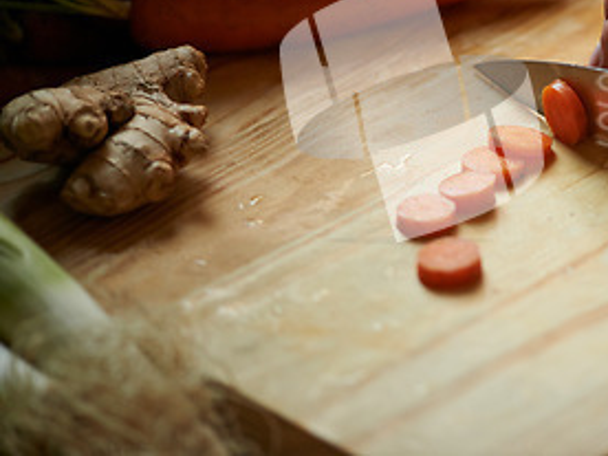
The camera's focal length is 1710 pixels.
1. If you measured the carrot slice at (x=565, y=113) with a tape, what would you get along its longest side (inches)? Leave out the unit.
1.1
